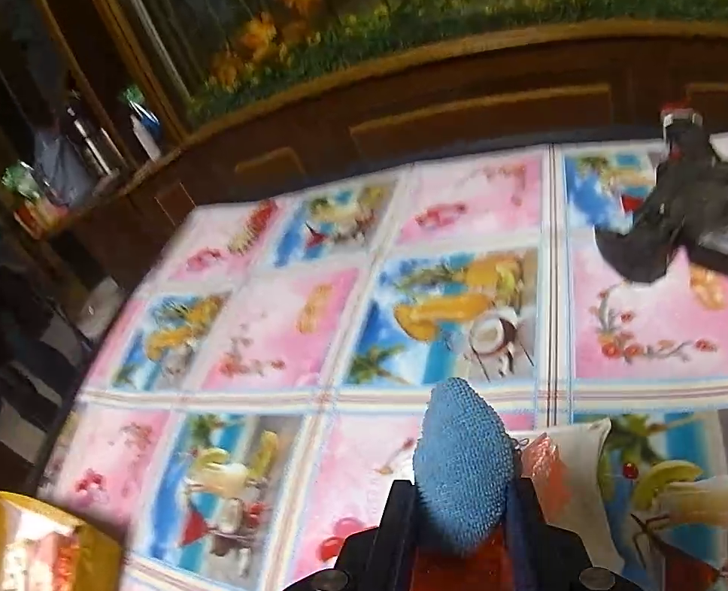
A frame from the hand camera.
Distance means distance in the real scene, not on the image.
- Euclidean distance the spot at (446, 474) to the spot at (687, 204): 27 cm.
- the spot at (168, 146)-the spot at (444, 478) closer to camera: The spot at (444, 478).
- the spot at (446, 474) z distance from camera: 11 cm.
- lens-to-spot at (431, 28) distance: 101 cm.
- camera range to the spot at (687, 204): 26 cm.
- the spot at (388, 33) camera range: 105 cm.
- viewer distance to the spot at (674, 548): 15 cm.
